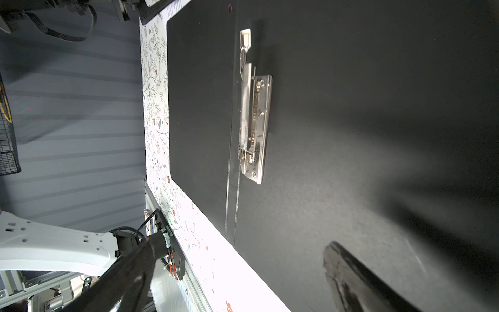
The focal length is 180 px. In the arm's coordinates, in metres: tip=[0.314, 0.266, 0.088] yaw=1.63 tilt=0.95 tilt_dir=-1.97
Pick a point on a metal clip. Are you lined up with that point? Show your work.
Metal clip: at (257, 85)
Where the gripper would land if lowered straight down: (311, 212)
Gap right in the picture ≈ -0.058 m
Gap up in the picture ≈ 0.105 m
Picture right, in the arm's axes = (cos(yaw), sin(yaw)) = (cos(1.63), sin(1.63)) = (-0.059, 0.998)
Picture up, in the arm's axes = (-sin(yaw), cos(yaw)) = (-0.998, -0.059)
Move = gap right × picture right + gap up × picture up = -0.058 × (-0.059, 0.998) + 0.105 × (-0.998, -0.059) = (-0.101, -0.064) m
Goal = tip + move = (0.314, 0.266) + (-0.101, -0.064) = (0.213, 0.202) m
Length of the move = √((-0.101)² + (-0.064)²) = 0.120 m
Lined up (within 0.02 m)? 0.120 ≥ 0.02, so no
